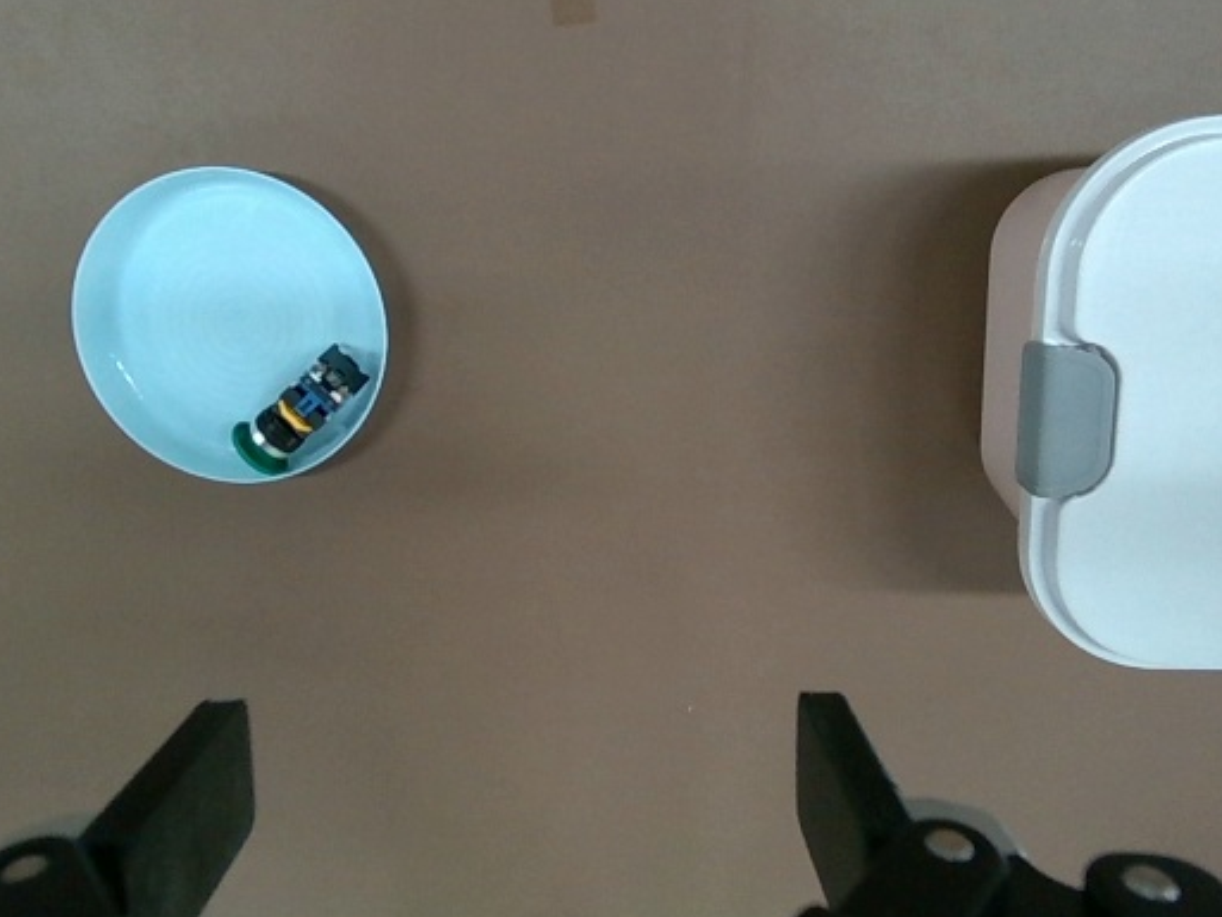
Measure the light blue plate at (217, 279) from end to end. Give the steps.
Real size: about 18.6 cm
Edges: (156, 179), (302, 471)
Size in pixels = sqrt((302 - 156)^2 + (471 - 179)^2) = 326 px
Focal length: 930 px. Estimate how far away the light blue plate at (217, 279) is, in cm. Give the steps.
Distance = focal length * real size / size in pixels = 930 * 18.6 / 326 = 53.1 cm
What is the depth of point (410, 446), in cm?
56.0
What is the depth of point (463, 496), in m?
0.566
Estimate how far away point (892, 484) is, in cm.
54.9
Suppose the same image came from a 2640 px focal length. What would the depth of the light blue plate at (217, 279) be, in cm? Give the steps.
Distance = focal length * real size / size in pixels = 2640 * 18.6 / 326 = 150.6 cm
